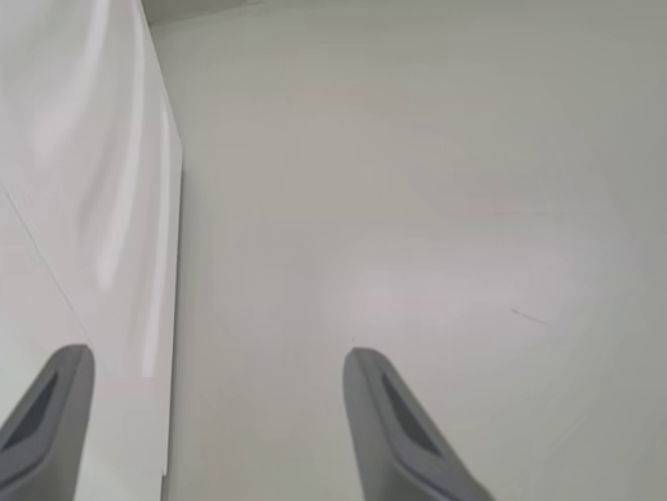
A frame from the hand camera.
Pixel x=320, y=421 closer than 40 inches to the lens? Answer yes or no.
yes
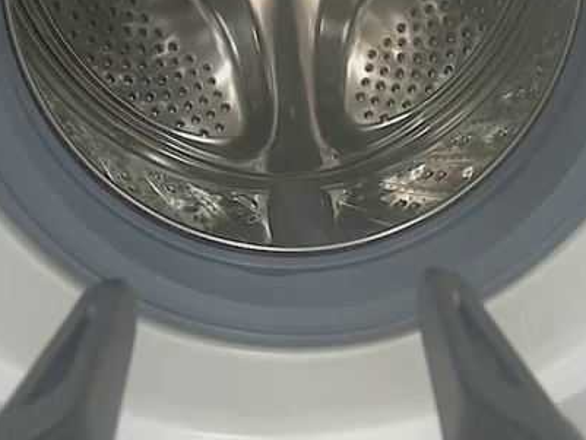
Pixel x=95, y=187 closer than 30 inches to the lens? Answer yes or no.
yes
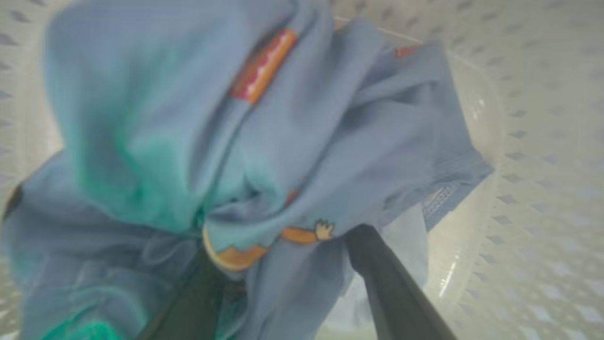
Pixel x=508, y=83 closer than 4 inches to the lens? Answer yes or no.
no
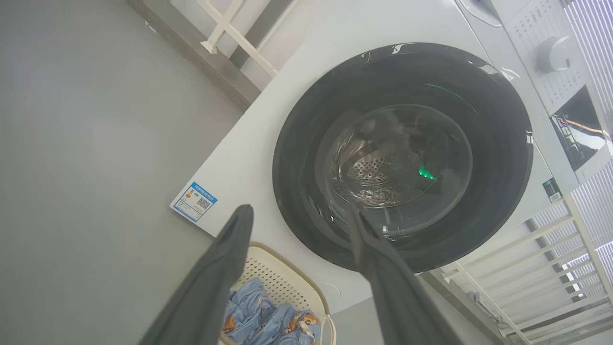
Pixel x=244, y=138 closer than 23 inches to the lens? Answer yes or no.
yes
